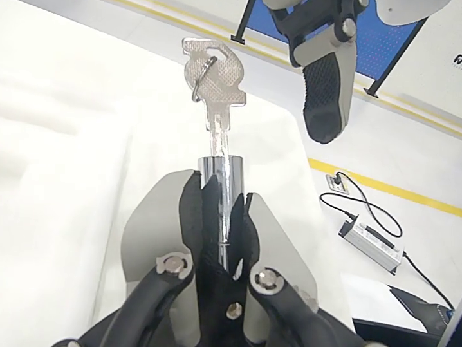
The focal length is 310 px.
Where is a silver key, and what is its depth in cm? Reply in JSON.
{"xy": [212, 75], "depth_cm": 12.6}
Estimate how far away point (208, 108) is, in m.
0.127
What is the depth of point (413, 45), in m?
2.766
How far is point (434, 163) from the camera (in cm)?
239.9
